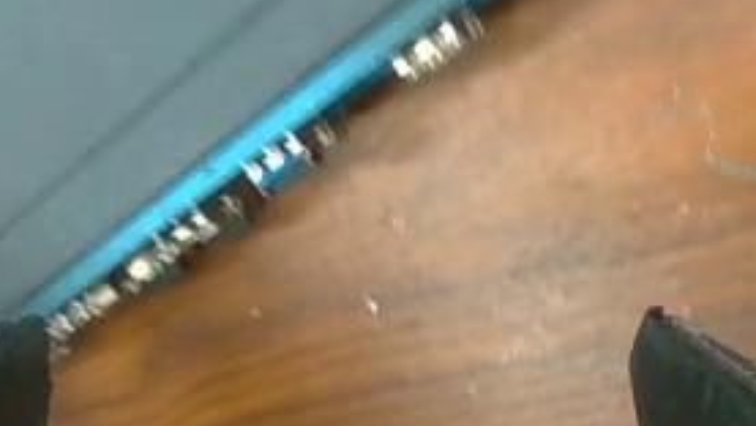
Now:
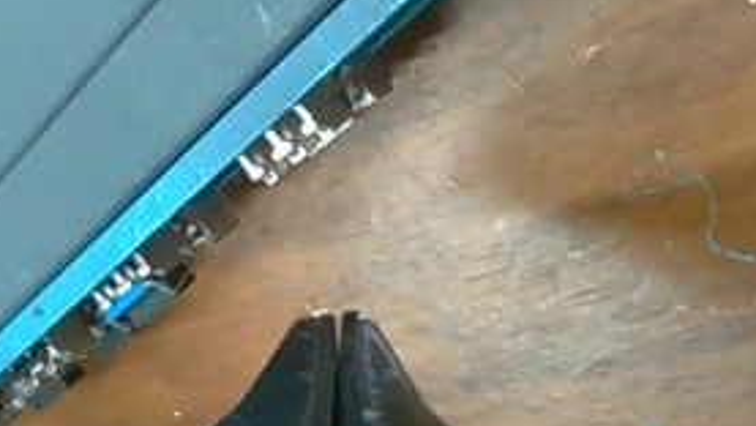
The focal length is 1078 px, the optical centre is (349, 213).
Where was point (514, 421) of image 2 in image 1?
[550, 305]
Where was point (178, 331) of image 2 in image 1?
[273, 237]
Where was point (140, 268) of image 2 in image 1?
[293, 147]
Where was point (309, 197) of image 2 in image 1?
[402, 125]
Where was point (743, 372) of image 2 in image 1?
[726, 259]
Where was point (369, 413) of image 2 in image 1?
on the gripper
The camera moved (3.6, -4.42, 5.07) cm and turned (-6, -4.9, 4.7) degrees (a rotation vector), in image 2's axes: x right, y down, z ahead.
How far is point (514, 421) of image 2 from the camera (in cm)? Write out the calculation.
Match in image 1: (550, 305)
Lens distortion: small
With the camera's turn undone = (550, 305) rotated by (6, 4.9, -4.7) degrees = (649, 172)
Parallax in y = 172 - 421 = -249 px
Pixels from centre = 172 - 213 = -41 px
Depth = (focal length × move down - pixels from centre × move ahead) / parallax = (1078 × (-4.42) - (-41) × 5.07) / (-249) = (-4764.76 - (-207.87)) / (-249) = -4556.89 / (-249) = 18.3 cm
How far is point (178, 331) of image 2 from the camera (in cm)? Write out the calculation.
Match in image 1: (273, 237)
Lens distortion: small
With the camera's turn undone = (273, 237) rotated by (6, 4.9, -4.7) degrees = (363, 126)
Parallax in y = 126 - 331 = -205 px
Pixels from centre = 126 - 213 = -87 px
Depth = (focal length × move down - pixels from centre × move ahead) / parallax = (1078 × (-4.42) - (-87) × 5.07) / (-205) = (-4764.76 - (-441.09)) / (-205) = -4323.67 / (-205) = 21.1 cm
